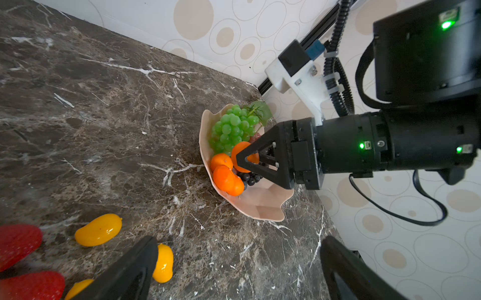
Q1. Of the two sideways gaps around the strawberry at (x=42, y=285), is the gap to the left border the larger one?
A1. no

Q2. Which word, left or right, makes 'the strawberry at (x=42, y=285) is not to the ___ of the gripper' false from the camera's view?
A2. left

